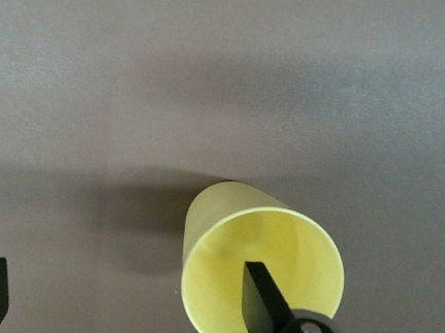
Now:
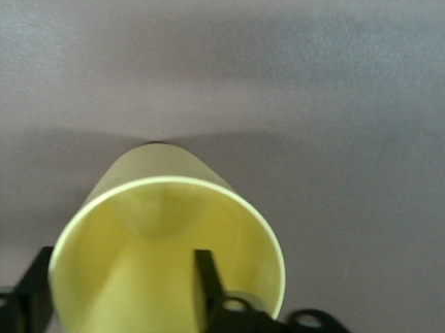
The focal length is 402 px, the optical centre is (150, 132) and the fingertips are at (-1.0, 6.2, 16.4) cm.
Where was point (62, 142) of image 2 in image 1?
[155, 177]
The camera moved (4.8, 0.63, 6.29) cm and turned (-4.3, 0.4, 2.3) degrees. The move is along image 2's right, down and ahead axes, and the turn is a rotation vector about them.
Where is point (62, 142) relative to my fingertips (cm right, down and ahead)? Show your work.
Same point in image 1: (155, 177)
Lens distortion: small
With the camera's turn undone = (155, 177) rotated by (4.3, -0.4, -2.3) degrees = (153, 146)
Shift in x = 153 − 62 = 91 px
Pixels from centre = 153 − 150 = 3 px
Depth = (focal length × move right − pixels from centre × move ahead) / shift = (402 × 4.8 − 3 × 6.29) / 91 = (1929.6 − 18.87) / 91 = 1910.73 / 91 = 21.0 cm
Right of the camera = (x − centre x) × depth / focal length = (62 − 150) × 21.0 / 402 = -4.6 cm
Down from the camera = (y − centre y) × depth / focal length = (142 − 132) × 21.0 / 402 = 0.5 cm
Offset = (right, down, depth) − fingertips = (-4.6, 0.5, 21.0) − (-1.0, 6.2, 16.4) = (-3.6, -5.7, 4.6) cm
If I closed now, would that point be between the fingertips? no
